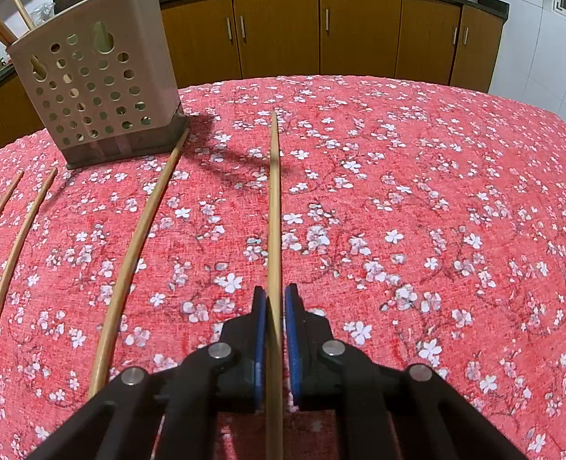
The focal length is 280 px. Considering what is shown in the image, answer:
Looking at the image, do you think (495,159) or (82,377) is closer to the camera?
(82,377)

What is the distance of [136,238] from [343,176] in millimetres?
140

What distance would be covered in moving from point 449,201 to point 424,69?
5.026ft

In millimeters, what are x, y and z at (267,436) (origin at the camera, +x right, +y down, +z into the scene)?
(-6, 83, 91)

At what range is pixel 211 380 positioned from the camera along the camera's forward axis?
0.211 ft

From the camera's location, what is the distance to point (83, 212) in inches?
6.93

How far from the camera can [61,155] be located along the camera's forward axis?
23.7 cm

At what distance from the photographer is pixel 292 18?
3.285 ft

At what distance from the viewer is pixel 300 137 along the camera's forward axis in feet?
0.722

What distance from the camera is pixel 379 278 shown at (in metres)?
0.137

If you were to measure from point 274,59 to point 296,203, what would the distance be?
1260 mm

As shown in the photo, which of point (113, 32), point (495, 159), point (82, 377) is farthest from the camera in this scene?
point (495, 159)

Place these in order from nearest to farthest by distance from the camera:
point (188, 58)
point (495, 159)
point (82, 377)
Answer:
point (82, 377)
point (495, 159)
point (188, 58)

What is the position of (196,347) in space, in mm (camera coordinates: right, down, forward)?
(-40, 54, 118)

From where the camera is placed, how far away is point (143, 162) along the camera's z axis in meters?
0.211

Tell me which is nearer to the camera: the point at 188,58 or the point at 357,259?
the point at 357,259

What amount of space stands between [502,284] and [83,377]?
23.6cm

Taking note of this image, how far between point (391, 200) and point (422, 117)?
0.140 m

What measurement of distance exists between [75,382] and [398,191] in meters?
0.226

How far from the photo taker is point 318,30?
1.060 m

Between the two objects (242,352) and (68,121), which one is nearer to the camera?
(242,352)

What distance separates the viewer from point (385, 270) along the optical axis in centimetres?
14.0

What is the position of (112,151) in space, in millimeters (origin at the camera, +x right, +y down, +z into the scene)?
(-151, -70, 211)
